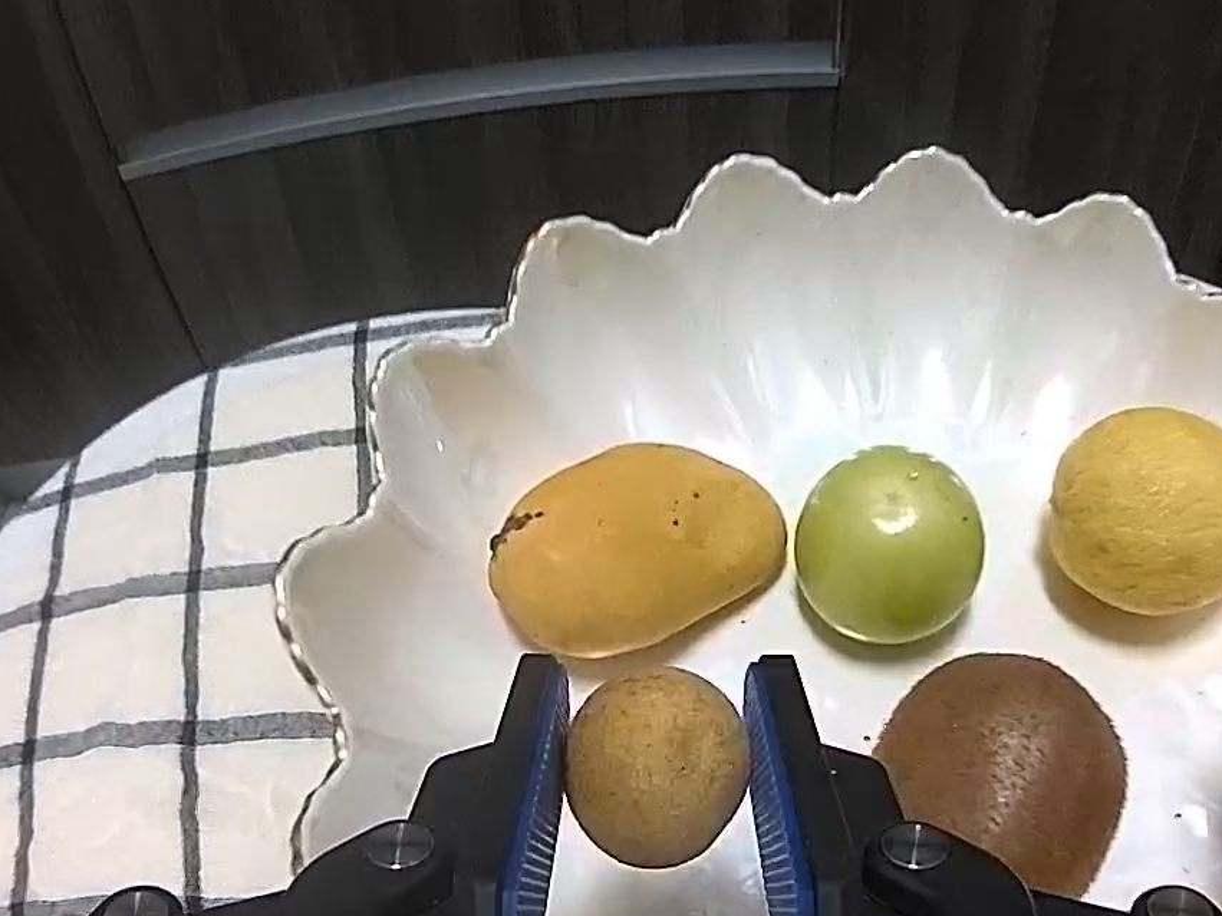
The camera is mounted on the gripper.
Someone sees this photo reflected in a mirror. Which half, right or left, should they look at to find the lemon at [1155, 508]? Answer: Left.
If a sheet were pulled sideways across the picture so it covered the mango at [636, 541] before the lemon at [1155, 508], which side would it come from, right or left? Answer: Left.
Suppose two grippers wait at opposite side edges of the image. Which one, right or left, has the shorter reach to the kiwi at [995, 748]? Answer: Right.
